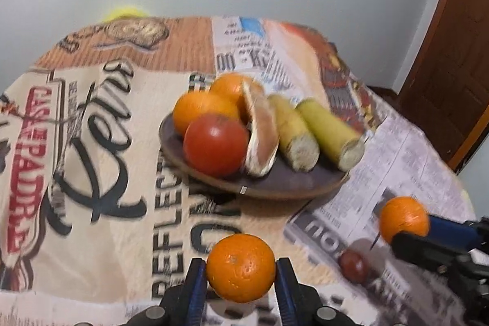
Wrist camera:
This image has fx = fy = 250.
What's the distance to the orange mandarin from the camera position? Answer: Roughly 10.8 centimetres
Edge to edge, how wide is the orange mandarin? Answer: Roughly 3.2 centimetres
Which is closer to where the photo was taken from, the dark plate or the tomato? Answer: The tomato
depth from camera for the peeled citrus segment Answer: Roughly 21.1 centimetres
